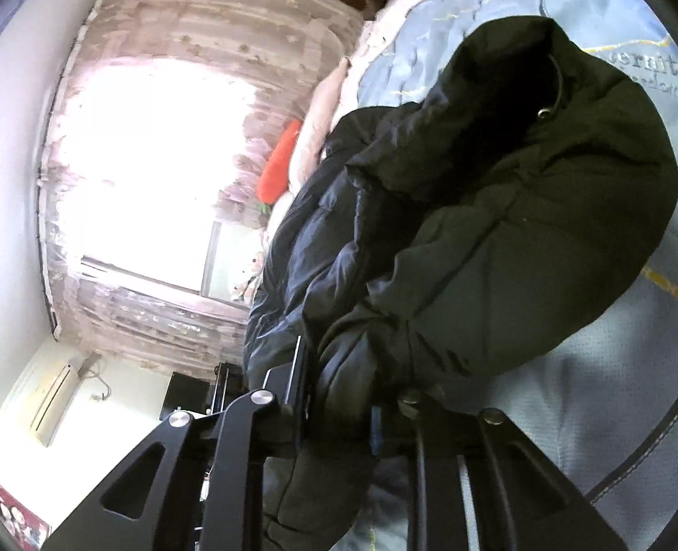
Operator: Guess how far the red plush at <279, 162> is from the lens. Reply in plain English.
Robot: The red plush at <279, 162> appears at a camera distance of 135 centimeters.
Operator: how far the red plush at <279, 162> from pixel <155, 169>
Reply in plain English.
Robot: The red plush at <279, 162> and pixel <155, 169> are 78 centimeters apart.
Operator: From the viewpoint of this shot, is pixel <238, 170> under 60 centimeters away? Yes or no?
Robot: no
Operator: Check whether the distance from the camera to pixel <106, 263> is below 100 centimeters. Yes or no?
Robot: no
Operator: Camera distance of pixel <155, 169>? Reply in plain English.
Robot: The camera is separated from pixel <155, 169> by 130 centimeters.
